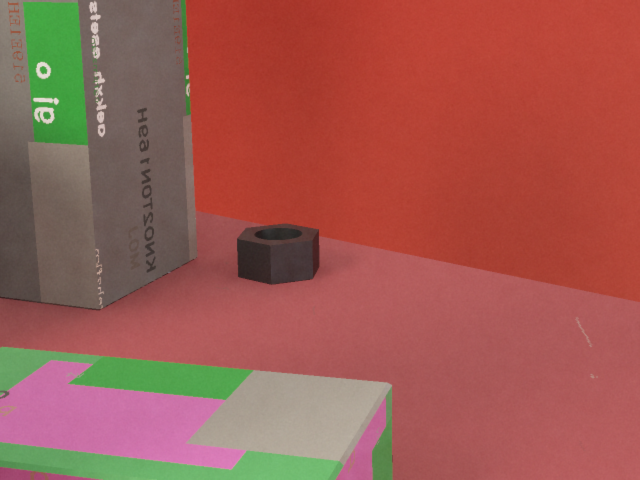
**Can you see whether the point at (166, 174) or the point at (505, 204) is farther from the camera?**
The point at (505, 204) is the more distant one.

**quick q: the point at (369, 349) farther from cam than the nut @ (278, 253)? Answer yes or no.**
No.

**So how far away from us is the point at (306, 28) in this picture?**
Its depth is about 754 millimeters.

**Measure how far the nut @ (278, 253) and the point at (505, 204) are from each other.**
That's roughly 328 millimeters.

